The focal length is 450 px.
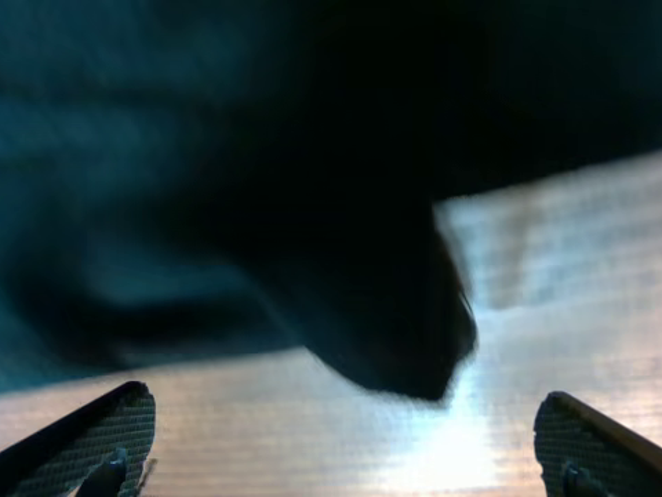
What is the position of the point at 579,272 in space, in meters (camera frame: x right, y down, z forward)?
(0.056, 0.006, 0.099)

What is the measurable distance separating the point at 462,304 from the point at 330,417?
6.2 cm

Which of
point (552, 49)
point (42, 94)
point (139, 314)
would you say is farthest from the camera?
point (139, 314)

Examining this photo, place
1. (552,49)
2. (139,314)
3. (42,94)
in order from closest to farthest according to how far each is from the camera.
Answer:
(552,49)
(42,94)
(139,314)

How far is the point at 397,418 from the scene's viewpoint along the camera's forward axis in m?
0.140

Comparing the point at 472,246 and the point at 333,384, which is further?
the point at 333,384

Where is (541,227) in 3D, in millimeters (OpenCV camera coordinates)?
(45, -4, 93)

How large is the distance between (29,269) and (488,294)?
0.122 metres

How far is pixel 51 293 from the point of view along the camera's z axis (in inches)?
5.05

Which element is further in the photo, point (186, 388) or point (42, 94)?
point (186, 388)

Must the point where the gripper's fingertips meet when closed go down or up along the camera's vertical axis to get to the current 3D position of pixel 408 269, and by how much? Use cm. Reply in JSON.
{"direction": "up", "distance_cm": 2.9}

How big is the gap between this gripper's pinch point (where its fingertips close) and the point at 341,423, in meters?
0.055

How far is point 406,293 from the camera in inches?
4.36

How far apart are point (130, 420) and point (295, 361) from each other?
1.98 inches

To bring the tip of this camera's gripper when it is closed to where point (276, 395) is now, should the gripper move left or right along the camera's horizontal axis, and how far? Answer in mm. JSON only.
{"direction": "left", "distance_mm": 20}

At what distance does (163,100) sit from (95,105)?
16 millimetres

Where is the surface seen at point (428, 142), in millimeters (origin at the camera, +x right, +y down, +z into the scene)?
(20, -22, 92)

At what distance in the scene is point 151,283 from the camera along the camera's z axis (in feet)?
0.397

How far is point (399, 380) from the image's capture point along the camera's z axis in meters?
0.128

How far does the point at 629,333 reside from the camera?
0.355 feet

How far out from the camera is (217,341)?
12.9 cm

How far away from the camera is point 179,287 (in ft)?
0.394

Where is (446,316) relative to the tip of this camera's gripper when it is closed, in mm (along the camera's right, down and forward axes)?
(26, -17, 17)

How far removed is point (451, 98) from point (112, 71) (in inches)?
2.74

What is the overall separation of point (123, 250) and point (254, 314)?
3.7 cm

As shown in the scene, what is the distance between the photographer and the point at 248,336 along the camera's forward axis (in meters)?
0.126

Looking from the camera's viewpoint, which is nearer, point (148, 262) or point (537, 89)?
point (537, 89)
